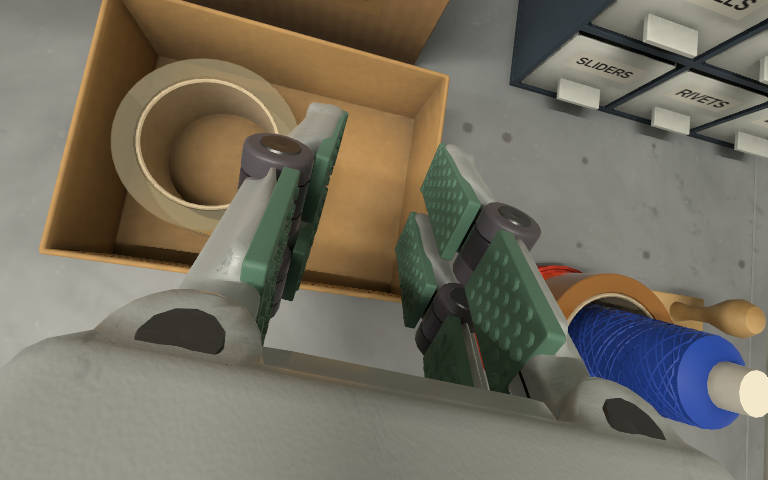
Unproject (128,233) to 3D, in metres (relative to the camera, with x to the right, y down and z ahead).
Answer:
(-0.174, -0.004, 0.249)

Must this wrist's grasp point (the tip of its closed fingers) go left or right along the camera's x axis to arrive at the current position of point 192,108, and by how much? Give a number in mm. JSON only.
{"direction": "left", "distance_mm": 126}

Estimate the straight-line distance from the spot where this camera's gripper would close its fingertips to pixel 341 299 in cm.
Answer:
16.5

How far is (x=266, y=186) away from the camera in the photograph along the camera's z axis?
0.069 m

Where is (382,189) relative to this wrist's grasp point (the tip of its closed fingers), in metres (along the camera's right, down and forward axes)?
(0.002, -0.030, 0.163)

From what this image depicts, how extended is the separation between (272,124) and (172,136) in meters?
0.080

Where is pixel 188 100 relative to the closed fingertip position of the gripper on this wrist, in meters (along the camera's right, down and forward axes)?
(-0.123, -0.079, 0.107)

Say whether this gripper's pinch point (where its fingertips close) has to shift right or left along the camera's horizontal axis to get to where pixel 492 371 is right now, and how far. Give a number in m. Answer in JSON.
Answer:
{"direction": "right", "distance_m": 0.025}

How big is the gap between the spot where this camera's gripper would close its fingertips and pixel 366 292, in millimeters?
104

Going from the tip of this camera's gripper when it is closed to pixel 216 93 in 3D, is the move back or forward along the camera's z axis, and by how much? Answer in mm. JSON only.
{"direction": "forward", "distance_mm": 108}

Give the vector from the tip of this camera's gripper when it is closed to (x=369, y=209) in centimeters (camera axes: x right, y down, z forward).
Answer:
(-0.8, -1.3, 15.9)

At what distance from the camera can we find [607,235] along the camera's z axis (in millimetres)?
340

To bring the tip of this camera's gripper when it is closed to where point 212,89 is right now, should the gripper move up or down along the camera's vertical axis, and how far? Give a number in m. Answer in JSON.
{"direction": "up", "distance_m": 0.085}

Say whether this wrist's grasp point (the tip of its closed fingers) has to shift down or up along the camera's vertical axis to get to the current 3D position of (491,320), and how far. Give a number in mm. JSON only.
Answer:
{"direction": "down", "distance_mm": 28}

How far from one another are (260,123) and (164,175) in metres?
0.073

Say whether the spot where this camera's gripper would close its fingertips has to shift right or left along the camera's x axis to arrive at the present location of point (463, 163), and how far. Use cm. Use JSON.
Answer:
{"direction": "right", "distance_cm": 2.9}

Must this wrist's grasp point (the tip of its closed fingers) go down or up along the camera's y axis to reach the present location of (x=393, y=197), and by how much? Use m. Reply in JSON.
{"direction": "up", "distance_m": 0.023}

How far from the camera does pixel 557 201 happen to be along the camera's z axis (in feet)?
1.085

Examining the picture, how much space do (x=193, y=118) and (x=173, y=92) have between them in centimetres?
4.0

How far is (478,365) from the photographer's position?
9.7 cm
